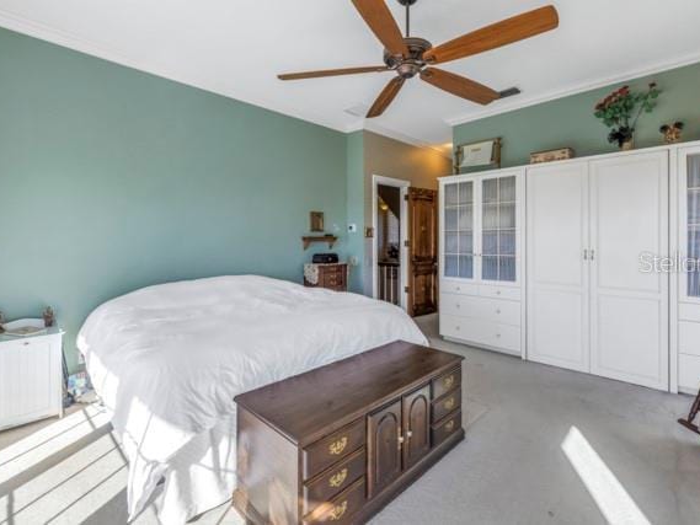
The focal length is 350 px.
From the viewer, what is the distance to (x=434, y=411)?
6.53ft

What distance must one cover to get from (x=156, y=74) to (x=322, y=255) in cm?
253

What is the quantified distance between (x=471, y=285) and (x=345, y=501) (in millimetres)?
3095

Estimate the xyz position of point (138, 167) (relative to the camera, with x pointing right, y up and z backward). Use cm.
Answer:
(-190, 85, -320)

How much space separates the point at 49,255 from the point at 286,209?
2.25 m

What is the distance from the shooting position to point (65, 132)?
9.38ft

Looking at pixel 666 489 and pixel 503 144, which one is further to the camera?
pixel 503 144

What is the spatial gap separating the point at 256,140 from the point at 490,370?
11.6 ft

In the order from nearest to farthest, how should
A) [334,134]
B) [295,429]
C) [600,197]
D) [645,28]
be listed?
1. [295,429]
2. [645,28]
3. [600,197]
4. [334,134]

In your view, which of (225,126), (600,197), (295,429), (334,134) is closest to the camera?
(295,429)

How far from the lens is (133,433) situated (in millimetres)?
1574

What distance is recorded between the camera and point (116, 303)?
8.95ft

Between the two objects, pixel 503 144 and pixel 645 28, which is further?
pixel 503 144

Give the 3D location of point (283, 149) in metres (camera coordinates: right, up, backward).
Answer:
(-0.80, 1.38, -4.27)

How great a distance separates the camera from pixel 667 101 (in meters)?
3.10

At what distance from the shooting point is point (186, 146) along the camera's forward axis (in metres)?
3.49

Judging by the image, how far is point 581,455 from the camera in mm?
2033

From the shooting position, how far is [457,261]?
429cm

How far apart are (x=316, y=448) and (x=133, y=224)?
278 centimetres

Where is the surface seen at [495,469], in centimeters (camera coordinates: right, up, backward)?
(82, -117, -194)

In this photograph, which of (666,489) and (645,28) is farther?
(645,28)

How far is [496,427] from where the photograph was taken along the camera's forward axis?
93.5 inches

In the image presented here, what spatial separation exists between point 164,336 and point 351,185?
11.8 feet
